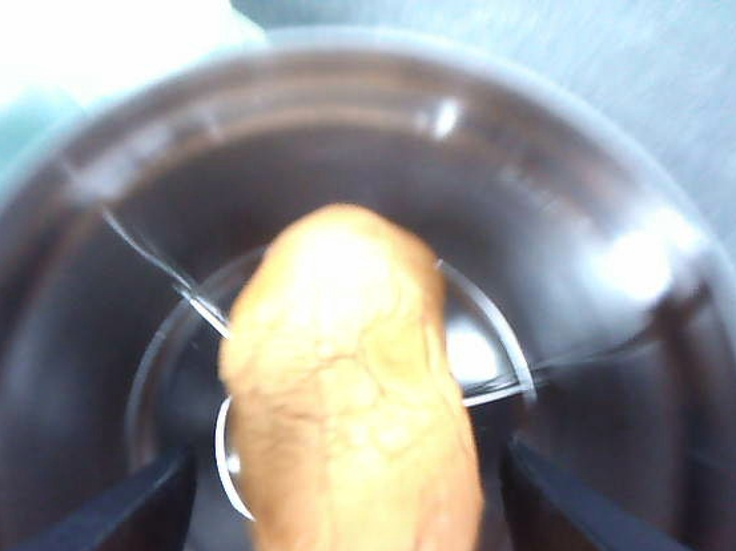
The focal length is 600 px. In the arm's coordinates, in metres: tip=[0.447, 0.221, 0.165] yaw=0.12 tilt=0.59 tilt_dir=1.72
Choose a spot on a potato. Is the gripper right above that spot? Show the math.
Potato: pixel (357, 485)
Going straight down, the gripper lands at: (352, 461)
Error right in the image ≈ 0.001 m
Error up in the image ≈ -0.004 m
Image right, in the arm's axes = (cos(yaw), sin(yaw)) = (cos(0.12), sin(0.12)) = (0.993, 0.120)
Image up, in the arm's axes = (-sin(yaw), cos(yaw)) = (-0.120, 0.993)
Move = error right × image right + error up × image up = 0.001 × (0.993, 0.120) + (-0.004) × (-0.120, 0.993) = (0.001, -0.004) m
New position = tip + move = (0.447, 0.221) + (0.001, -0.004) = (0.448, 0.217) m
Length of the move = √(0.001² + (-0.004)²) = 0.004 m
Lined up (within 0.02 m)? 0.004 < 0.02, so yes
